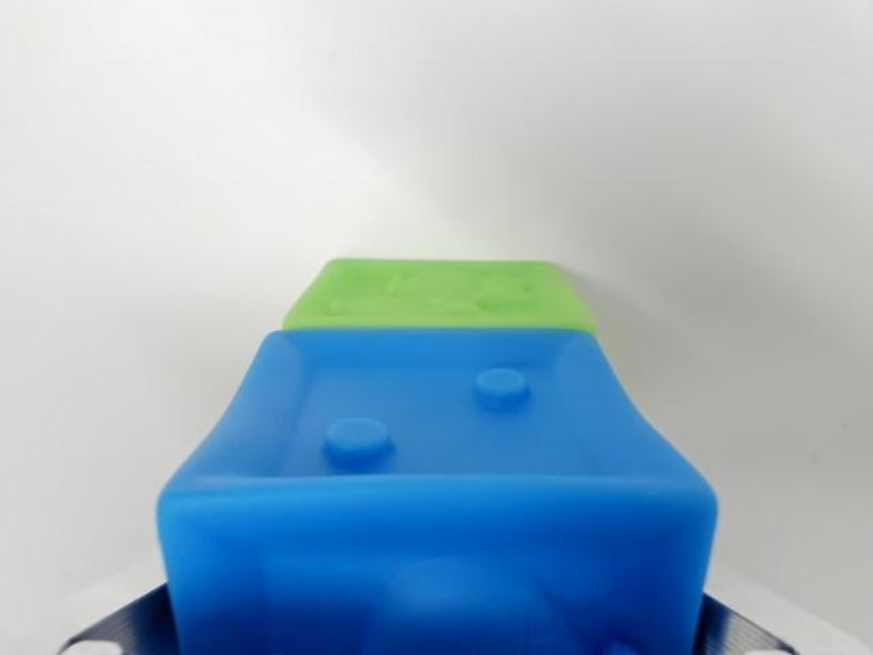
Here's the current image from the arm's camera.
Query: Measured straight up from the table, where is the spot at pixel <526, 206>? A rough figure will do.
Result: 0 cm.
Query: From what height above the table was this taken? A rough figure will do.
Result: 16 cm.
